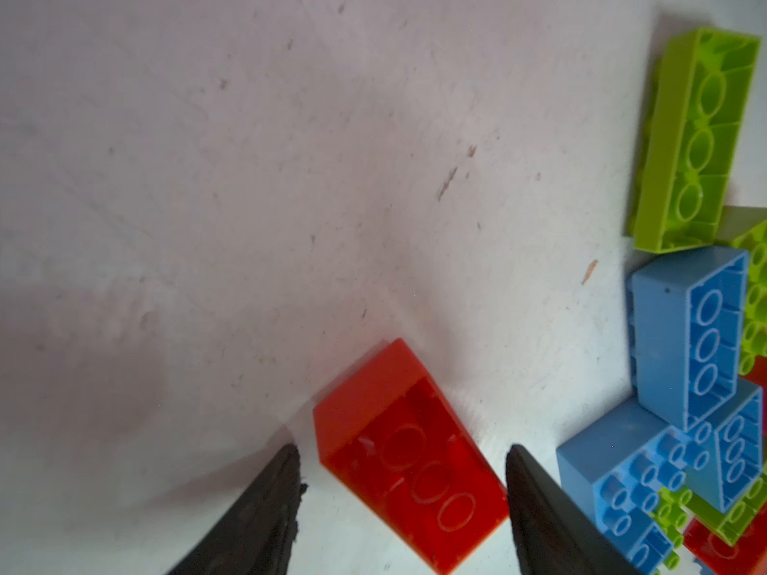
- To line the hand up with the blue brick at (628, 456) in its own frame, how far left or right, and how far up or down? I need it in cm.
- The alignment correction needed for the blue brick at (628, 456) in the tool frame is 9.3 centimetres to the right and 3.0 centimetres down.
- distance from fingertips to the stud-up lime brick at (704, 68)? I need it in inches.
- Distance is 6.0 inches.
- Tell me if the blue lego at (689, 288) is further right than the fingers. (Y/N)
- Y
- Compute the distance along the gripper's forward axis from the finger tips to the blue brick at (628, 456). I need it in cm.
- 2.5 centimetres.
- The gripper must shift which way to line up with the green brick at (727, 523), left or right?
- The answer is right.
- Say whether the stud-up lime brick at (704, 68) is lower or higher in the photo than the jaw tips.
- The stud-up lime brick at (704, 68) is higher in the photo.
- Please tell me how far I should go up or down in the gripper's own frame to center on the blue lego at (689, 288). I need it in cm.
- The up/down offset of the blue lego at (689, 288) from the tool axis, in the gripper's frame, is 3.8 centimetres up.
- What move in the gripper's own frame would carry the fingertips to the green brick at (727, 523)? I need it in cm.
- The gripper should go 19.0 centimetres to the right, 11.3 centimetres down and 4.4 centimetres forward.
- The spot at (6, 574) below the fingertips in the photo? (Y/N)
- Y.
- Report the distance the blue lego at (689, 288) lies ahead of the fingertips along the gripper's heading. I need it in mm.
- Looks like 33 millimetres.
